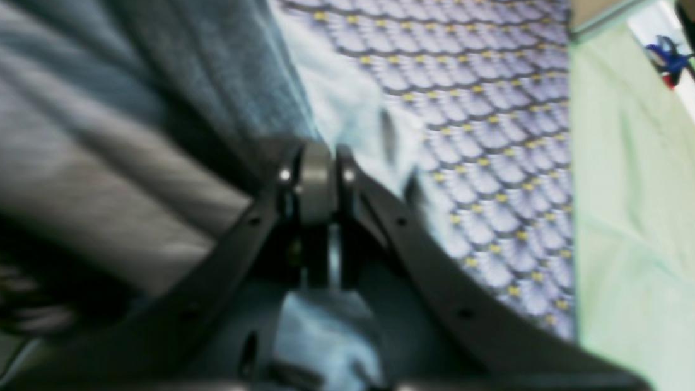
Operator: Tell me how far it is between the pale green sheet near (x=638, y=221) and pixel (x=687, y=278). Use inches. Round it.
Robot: 6 inches
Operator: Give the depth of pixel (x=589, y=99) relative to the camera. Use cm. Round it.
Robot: Looks like 42 centimeters.
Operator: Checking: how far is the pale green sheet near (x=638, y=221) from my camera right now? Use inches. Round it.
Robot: 16 inches.
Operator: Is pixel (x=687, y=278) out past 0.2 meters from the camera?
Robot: Yes
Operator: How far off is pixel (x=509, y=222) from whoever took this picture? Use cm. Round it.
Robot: About 25 centimeters.
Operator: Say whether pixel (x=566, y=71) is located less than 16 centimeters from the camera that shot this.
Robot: No
